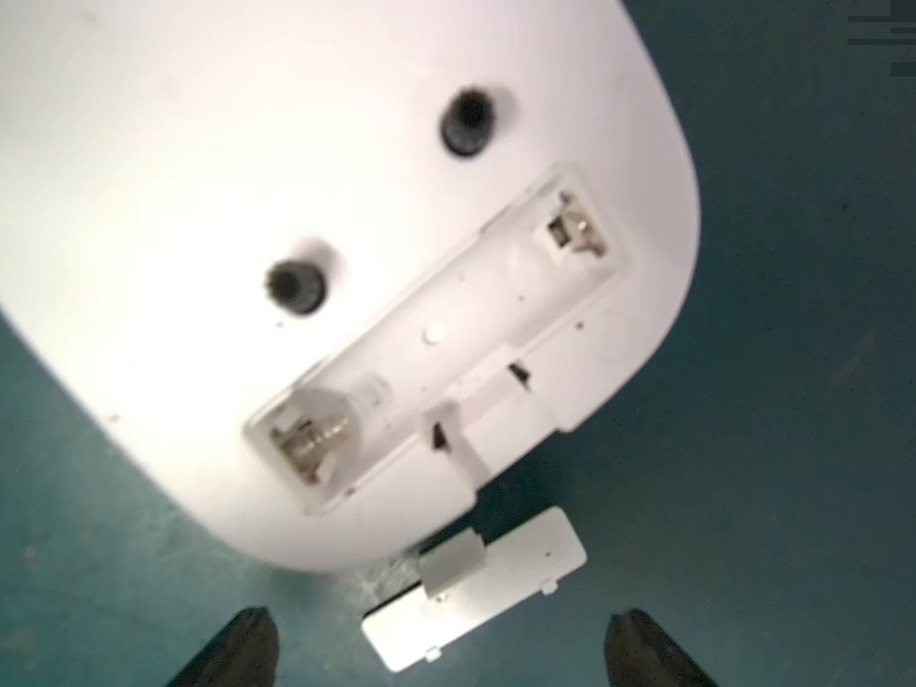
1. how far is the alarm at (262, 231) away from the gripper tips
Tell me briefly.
The alarm at (262, 231) sits 8.1 centimetres from the gripper's fingertips.
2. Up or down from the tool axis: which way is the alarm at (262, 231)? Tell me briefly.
You'd move up.
